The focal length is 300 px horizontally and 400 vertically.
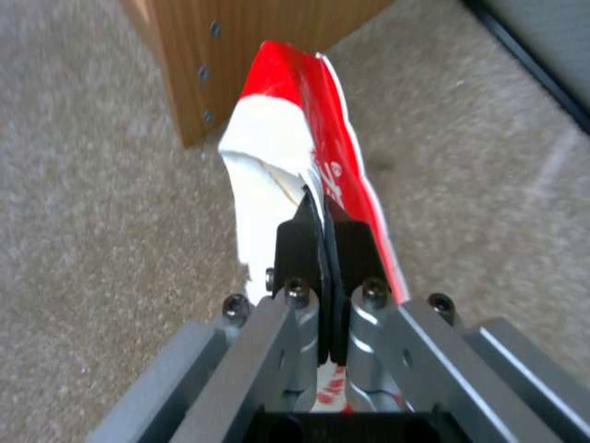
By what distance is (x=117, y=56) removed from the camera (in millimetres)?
234

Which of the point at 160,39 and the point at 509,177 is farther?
the point at 509,177

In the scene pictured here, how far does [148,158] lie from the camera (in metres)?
0.212

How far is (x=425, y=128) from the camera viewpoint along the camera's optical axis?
0.245 metres

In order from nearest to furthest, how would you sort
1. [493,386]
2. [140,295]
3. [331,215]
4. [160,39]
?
1. [493,386]
2. [331,215]
3. [160,39]
4. [140,295]

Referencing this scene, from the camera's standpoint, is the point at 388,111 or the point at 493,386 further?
the point at 388,111

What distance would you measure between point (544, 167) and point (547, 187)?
0.052 ft

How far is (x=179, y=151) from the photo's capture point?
0.712ft

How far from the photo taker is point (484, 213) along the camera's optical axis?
0.750 feet

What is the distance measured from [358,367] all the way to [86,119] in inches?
8.96

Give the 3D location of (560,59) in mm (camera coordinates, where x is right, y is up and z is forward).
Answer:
(242, 110, 269)

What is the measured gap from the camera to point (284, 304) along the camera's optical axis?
0.283ft

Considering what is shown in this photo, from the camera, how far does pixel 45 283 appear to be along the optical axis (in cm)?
17.9

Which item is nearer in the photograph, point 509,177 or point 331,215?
point 331,215

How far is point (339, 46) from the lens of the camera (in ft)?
0.863

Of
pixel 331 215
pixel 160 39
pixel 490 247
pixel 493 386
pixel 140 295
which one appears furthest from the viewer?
pixel 490 247

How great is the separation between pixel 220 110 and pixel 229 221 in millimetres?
63

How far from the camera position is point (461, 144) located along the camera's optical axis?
0.245m

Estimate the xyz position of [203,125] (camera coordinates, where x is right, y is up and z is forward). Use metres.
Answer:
(-0.067, 0.052, 0.216)

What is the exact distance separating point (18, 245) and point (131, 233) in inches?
2.56

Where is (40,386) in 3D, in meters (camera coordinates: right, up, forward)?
(-0.141, -0.068, 0.163)

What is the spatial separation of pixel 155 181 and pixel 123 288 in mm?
58
